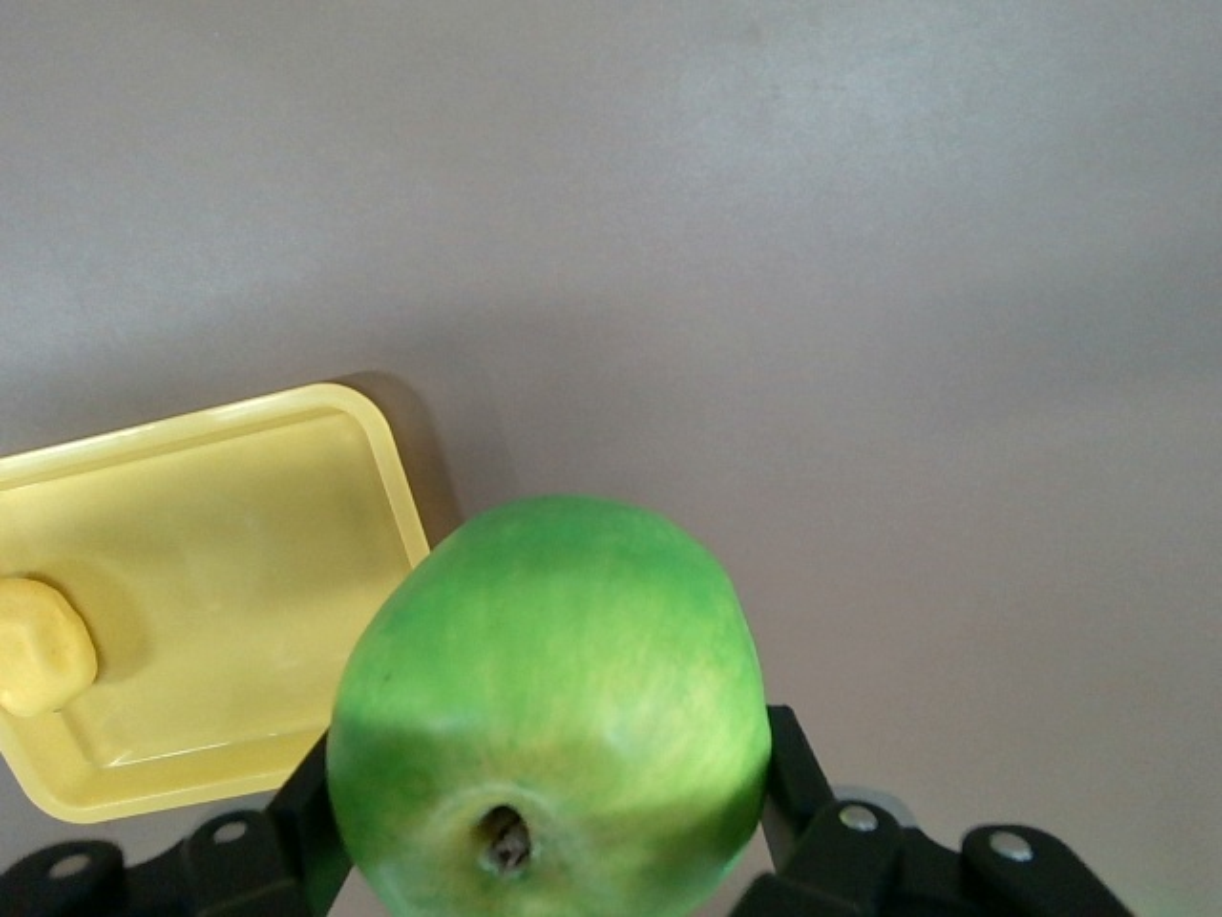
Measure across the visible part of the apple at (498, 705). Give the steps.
True size ≈ 7.2 cm
Edges: (335, 705), (764, 705)
Apparent size = 764 - 335 = 429 px
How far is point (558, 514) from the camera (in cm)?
14.1
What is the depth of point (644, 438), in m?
0.459
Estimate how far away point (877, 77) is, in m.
0.396
